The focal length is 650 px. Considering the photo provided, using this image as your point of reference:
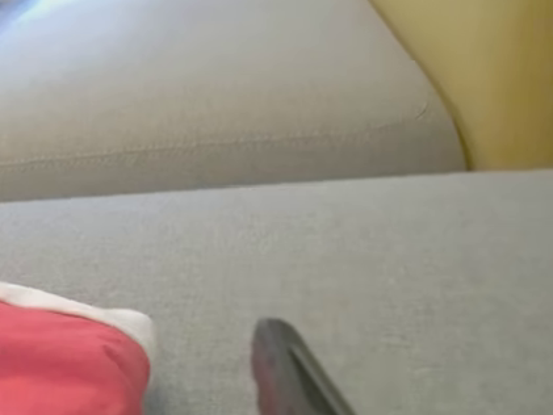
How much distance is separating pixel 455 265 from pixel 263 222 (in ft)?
0.317

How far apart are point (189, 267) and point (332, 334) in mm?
80

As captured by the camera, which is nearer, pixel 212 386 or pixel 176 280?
pixel 212 386

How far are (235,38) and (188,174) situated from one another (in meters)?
0.230

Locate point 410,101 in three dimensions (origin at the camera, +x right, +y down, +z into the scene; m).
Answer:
(0.110, -0.089, 0.621)

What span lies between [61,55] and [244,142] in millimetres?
295

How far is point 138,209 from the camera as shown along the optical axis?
1.223 feet

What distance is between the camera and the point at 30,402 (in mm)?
159

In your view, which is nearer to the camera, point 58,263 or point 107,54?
point 58,263

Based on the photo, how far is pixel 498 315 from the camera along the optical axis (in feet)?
0.868

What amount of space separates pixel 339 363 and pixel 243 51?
0.501 metres

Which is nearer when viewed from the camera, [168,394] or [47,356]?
[47,356]

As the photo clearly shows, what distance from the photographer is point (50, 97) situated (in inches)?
24.63

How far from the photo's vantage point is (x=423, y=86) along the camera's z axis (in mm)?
650

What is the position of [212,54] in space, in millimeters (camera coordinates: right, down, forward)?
(-67, -154, 682)

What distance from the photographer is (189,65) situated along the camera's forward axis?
655 mm

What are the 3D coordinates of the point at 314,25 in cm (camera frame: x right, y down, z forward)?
(3.7, -20.2, 78.9)

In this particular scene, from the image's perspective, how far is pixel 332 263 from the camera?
0.303 meters

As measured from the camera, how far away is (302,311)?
0.875 ft

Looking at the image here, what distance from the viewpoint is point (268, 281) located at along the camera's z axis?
288mm

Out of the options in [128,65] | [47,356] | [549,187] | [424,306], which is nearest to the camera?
[47,356]

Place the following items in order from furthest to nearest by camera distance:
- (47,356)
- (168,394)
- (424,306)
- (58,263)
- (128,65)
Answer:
(128,65) > (58,263) > (424,306) > (168,394) > (47,356)

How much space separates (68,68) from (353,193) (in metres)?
0.431
